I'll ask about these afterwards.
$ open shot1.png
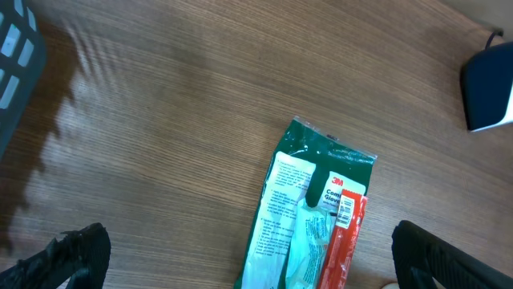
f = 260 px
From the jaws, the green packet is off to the right as seen in the photo.
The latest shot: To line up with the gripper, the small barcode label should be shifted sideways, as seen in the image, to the left.
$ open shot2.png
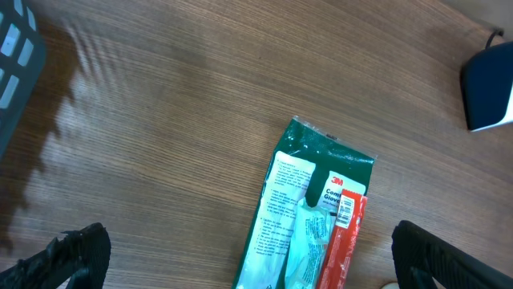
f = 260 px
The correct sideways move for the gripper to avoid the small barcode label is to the left.
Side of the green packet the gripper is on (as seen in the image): left
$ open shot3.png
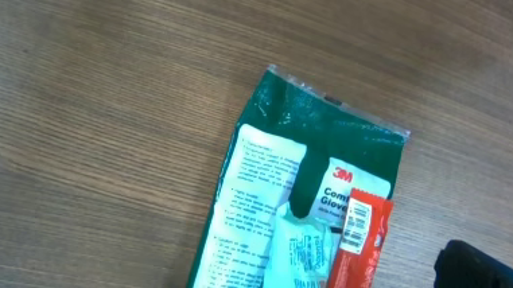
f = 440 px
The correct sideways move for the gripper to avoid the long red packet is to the left.
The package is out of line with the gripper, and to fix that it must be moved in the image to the left.
